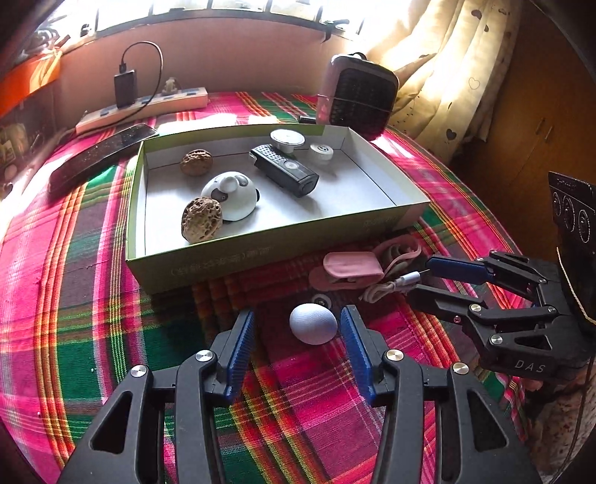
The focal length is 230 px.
real distance point [142, 244] to point [264, 321] = 3.8 inches
depth at point [180, 267] = 4.3 inches
more distant of point [264, 321] / point [190, 352] = Point [264, 321]
